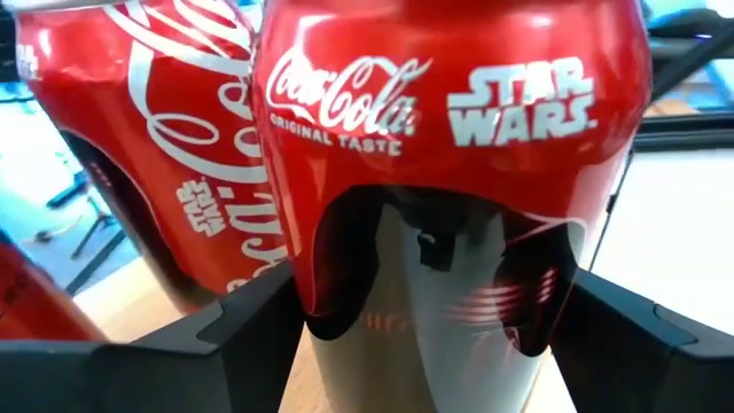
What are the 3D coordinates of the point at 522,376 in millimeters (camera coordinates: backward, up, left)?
(-87, -39, -36)

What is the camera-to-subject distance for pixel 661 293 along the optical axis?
0.317 metres

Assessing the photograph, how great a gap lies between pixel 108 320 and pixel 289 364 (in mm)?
121

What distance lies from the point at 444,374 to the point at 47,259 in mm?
2335

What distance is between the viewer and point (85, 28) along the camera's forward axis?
88mm

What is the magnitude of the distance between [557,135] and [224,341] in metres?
0.062

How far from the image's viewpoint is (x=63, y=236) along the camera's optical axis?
1.915 m

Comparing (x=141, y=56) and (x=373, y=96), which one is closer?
(x=373, y=96)

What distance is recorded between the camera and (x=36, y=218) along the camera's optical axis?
209.4 cm

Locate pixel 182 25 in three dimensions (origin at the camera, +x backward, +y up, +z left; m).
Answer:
(-0.094, 0.047, 0.048)

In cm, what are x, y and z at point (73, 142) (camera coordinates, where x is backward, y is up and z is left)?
(-10.3, 1.9, 8.3)

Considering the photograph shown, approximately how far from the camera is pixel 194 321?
0.068 metres

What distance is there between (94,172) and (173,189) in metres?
0.024

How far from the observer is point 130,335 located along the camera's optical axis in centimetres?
15.7

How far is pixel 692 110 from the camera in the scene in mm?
541

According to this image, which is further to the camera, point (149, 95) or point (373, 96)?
point (149, 95)

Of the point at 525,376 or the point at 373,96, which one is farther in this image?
the point at 525,376

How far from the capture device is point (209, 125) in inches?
4.16

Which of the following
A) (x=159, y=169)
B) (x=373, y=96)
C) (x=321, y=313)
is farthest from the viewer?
(x=159, y=169)

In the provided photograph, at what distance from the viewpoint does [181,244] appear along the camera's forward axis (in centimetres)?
12.2

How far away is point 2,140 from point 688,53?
4238mm

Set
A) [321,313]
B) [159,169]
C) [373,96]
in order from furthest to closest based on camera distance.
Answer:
[159,169]
[321,313]
[373,96]

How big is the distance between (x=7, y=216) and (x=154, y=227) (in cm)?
289.7
